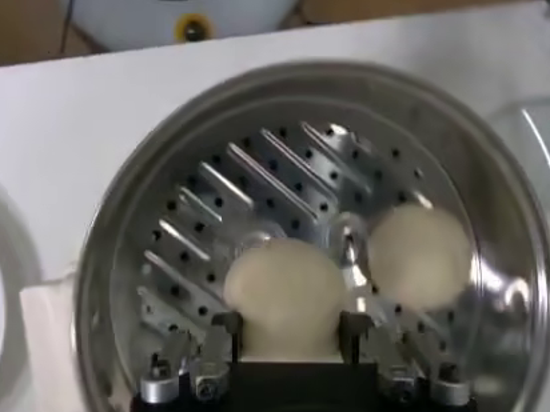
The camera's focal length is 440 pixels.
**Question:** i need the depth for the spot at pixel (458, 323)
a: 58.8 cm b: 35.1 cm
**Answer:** b

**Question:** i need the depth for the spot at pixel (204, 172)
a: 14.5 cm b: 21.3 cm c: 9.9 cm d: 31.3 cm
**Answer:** d

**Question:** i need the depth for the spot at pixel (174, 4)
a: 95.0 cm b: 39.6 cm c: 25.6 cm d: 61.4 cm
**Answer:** a

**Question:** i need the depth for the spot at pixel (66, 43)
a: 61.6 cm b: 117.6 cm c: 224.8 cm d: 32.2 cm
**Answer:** b

